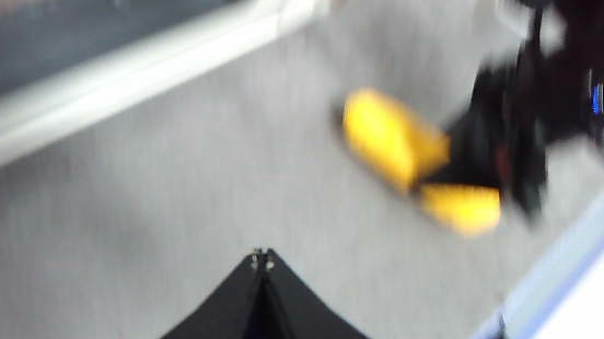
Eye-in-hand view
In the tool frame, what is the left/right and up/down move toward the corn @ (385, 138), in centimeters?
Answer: Right 9.2 centimeters and down 4.1 centimeters.
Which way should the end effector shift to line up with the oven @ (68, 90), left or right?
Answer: Left.
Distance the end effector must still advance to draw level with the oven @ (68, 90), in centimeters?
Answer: 17.1 centimeters.
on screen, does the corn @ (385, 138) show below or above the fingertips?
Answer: Above.
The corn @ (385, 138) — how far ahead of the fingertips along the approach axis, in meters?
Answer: 0.253 meters.
